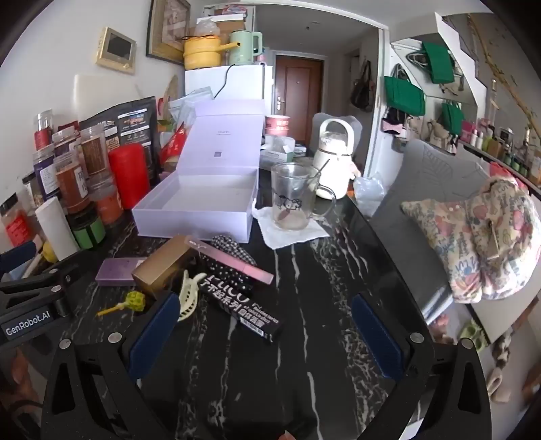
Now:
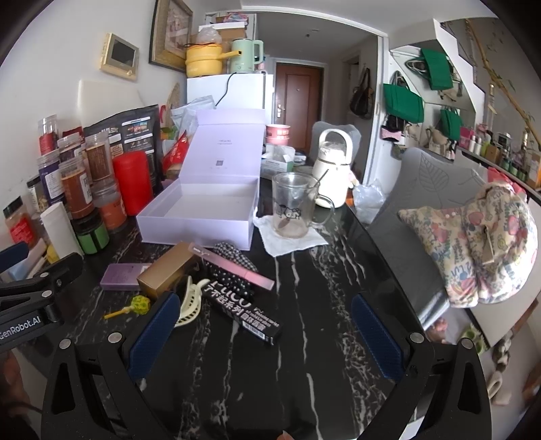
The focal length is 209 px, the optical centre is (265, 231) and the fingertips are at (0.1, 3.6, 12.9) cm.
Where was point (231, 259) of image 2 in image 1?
[229, 253]
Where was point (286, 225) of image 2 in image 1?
[286, 217]
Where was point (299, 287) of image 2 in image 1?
[299, 281]
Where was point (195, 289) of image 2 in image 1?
[192, 284]
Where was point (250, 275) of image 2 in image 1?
[249, 269]
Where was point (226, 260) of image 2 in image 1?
[223, 253]
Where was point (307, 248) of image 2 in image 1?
[308, 241]
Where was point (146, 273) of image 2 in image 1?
[141, 268]
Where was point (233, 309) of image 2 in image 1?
[230, 305]
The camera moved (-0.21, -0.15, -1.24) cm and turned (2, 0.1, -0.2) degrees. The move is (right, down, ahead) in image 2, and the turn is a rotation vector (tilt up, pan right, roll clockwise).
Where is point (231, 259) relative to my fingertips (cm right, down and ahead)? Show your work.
Same point in image 1: (229, 253)
Lens distortion: small
Without the rotation = (229, 253) rotated by (-2, -0.1, 0.2) degrees = (228, 260)
Disparity in x = 228 - 231 = -3 px, too small to triangulate
Depth by eye ≈ 30.6 cm
Right of the camera ≈ -5.1 cm
Down from the camera ≈ 4.3 cm
From the fingertips = (right, down, depth) - fingertips = (-5.1, 4.3, 30.6) - (0.1, 3.6, 12.9) = (-5.2, 0.7, 17.7) cm
Would closing now pinch that exact spot? no
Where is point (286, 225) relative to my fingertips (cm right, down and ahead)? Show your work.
Same point in image 1: (286, 217)
Lens distortion: small
Without the rotation = (286, 217) rotated by (-2, -0.1, 0.2) degrees = (286, 224)
Disparity in y = 224 - 225 = -1 px, too small to triangulate
Depth by eye ≈ 37.8 cm
Right of the camera = (x - centre x) · depth / focal length = (286 - 265) · 37.8 / 209 = 3.8 cm
Down from the camera = (y - centre y) · depth / focal length = (225 - 231) · 37.8 / 209 = -1.1 cm
From the fingertips = (right, down, depth) - fingertips = (3.8, -1.1, 37.8) - (0.1, 3.6, 12.9) = (3.7, -4.7, 24.9) cm
Would closing now pinch that exact spot? no
